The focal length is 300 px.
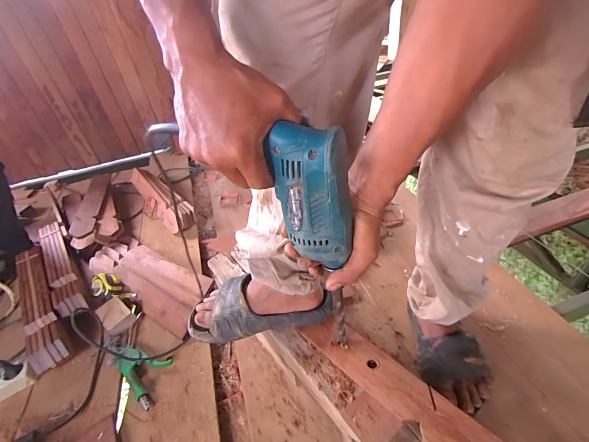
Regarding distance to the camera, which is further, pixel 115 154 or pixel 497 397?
pixel 115 154

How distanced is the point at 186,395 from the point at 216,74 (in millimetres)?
589

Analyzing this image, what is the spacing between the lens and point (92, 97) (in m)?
1.314

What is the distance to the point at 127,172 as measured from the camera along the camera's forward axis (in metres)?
1.354

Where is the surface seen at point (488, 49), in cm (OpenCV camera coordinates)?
(14.7, -12.9, 22.7)

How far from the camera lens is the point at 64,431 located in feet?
1.776

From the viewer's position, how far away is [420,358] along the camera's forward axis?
600mm

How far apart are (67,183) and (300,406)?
134.0 cm

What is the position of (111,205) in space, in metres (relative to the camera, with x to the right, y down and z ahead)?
(-0.658, -0.054, 1.077)

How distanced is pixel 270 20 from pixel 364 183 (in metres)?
0.201

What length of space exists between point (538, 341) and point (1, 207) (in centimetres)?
138.2

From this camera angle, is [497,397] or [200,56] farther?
[497,397]

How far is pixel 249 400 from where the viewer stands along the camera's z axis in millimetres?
577

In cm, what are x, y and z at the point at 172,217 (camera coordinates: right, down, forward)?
(-40.8, -1.1, 100.1)

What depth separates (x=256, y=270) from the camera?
45.6cm

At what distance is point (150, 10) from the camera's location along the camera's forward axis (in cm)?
24.9

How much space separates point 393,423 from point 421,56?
1.444ft

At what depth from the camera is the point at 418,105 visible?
0.268 meters

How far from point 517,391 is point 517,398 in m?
0.015

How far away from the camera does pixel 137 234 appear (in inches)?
39.58

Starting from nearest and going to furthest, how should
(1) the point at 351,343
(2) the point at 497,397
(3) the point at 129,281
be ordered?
(1) the point at 351,343 → (2) the point at 497,397 → (3) the point at 129,281

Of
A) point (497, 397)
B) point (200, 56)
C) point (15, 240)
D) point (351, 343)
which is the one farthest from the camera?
point (15, 240)

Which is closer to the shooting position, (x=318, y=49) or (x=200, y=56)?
(x=200, y=56)
